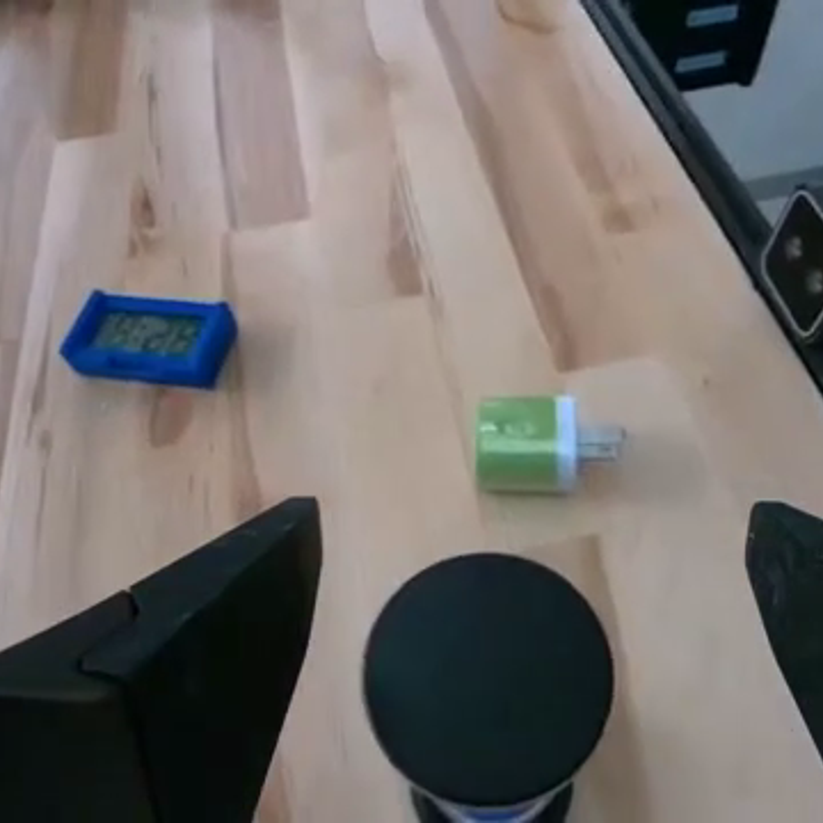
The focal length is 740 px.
toward the black-topped hourglass, the camera-relative depth direction for the green plug: closer
Toward the green plug, the black-topped hourglass must move in the image in this vertical direction: up.
